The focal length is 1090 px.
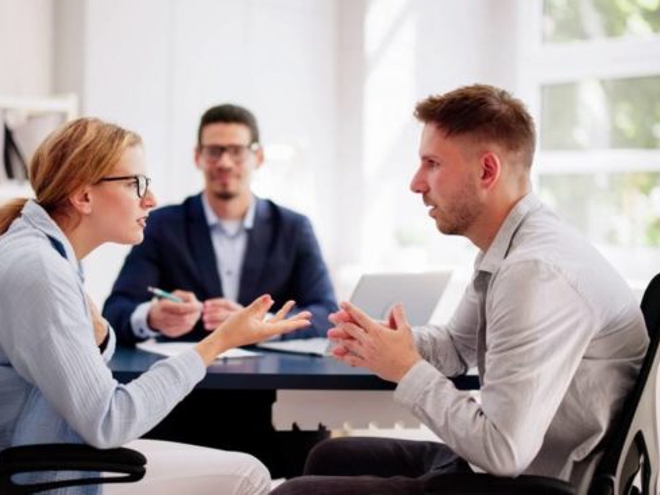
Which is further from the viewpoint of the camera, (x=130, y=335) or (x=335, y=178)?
(x=335, y=178)

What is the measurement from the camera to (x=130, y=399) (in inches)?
76.5

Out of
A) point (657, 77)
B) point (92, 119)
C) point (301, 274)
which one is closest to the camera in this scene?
point (92, 119)

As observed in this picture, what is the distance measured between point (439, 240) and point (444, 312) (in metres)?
0.50

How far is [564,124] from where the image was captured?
5.02 meters

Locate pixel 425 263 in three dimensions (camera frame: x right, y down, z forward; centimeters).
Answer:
(45, 8, 518)

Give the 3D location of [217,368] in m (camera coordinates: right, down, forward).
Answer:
(-0.27, 0.29, 2.59)

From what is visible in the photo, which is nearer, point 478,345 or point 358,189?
point 478,345

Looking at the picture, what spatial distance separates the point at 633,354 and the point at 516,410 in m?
0.33

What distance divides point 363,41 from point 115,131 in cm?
326

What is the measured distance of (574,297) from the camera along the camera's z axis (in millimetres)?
1896

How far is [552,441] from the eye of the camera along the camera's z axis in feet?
6.61

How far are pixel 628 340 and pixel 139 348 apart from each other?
142cm

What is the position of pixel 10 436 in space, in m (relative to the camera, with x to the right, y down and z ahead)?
(-0.59, 0.35, 1.99)

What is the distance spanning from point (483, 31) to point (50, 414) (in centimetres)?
377

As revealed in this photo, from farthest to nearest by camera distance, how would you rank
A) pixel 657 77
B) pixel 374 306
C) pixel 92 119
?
1. pixel 657 77
2. pixel 374 306
3. pixel 92 119

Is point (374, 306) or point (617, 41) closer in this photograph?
point (374, 306)

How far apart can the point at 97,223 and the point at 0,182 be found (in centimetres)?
239

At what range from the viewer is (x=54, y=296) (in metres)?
1.89

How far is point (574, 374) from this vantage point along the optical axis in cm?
197

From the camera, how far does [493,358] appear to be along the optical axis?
1883 mm

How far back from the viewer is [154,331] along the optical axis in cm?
308

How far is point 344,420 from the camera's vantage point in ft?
8.92
